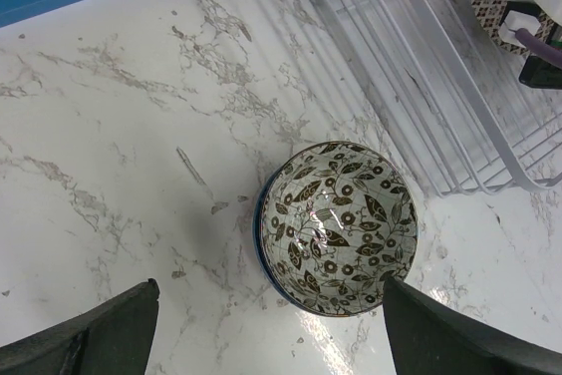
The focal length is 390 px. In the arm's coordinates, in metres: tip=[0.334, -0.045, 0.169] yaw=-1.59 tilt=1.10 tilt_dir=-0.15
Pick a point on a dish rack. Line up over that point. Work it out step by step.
Dish rack: at (472, 132)
Going straight down, the gripper lands at: (220, 304)
Error right in the picture ≈ 0.259 m
Error up in the picture ≈ 0.180 m
Picture right, in the arm's axes = (cos(yaw), sin(yaw)) = (cos(-1.59), sin(-1.59)) = (-0.019, -1.000)
Picture up, in the arm's axes = (-sin(yaw), cos(yaw)) = (1.000, -0.019)
Move = error right × picture right + error up × picture up = 0.259 × (-0.019, -1.000) + 0.180 × (1.000, -0.019) = (0.175, -0.262) m
Target = tip + move = (0.334, -0.045) + (0.175, -0.262) = (0.509, -0.307) m
Distance to move = √(0.175² + (-0.262)²) = 0.315 m
Lined up to begin with (within 0.02 m)? 0.315 ≥ 0.02, so no
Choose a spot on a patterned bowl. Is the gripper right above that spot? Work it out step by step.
Patterned bowl: at (335, 218)
Going straight down, the gripper lands at: (220, 304)
Error right in the picture ≈ 0.086 m
Error up in the picture ≈ 0.067 m
Picture right, in the arm's axes = (cos(yaw), sin(yaw)) = (cos(-1.59), sin(-1.59)) = (-0.019, -1.000)
Picture up, in the arm's axes = (-sin(yaw), cos(yaw)) = (1.000, -0.019)
Move = error right × picture right + error up × picture up = 0.086 × (-0.019, -1.000) + 0.067 × (1.000, -0.019) = (0.065, -0.087) m
Target = tip + move = (0.334, -0.045) + (0.065, -0.087) = (0.399, -0.132) m
Distance to move = √(0.065² + (-0.087)²) = 0.109 m
Lined up (within 0.02 m)? 0.109 ≥ 0.02, so no
